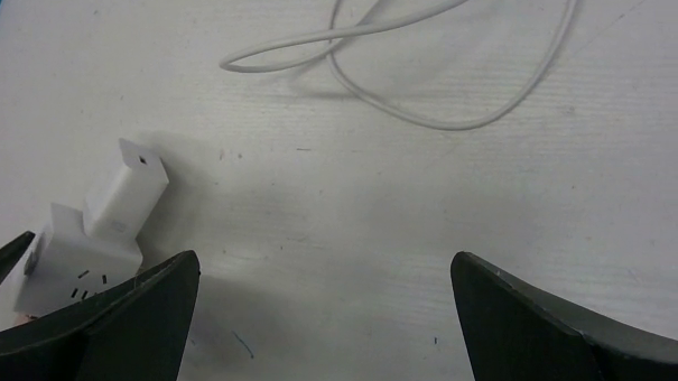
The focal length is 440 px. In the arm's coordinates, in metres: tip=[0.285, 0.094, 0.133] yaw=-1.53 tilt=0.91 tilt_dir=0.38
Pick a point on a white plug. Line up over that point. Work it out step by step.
White plug: pixel (84, 253)
Spot straight below the gripper: (406, 233)
Error right in the picture: about -0.191 m
Error up in the picture: about -0.015 m
Picture right, in the arm's axes = (cos(yaw), sin(yaw)) = (cos(-1.53), sin(-1.53)) = (0.041, -0.999)
Picture up, in the arm's axes = (-sin(yaw), cos(yaw)) = (0.999, 0.041)
Move = error right * picture right + error up * picture up = -0.191 * (0.041, -0.999) + (-0.015) * (0.999, 0.041) = (-0.023, 0.190) m
Target = tip + move = (0.285, 0.094) + (-0.023, 0.190) = (0.262, 0.284) m
Length of the move = sqrt((-0.023)^2 + 0.190^2) = 0.191 m
Lined up already (within 0.02 m)? 0.191 >= 0.02, so no
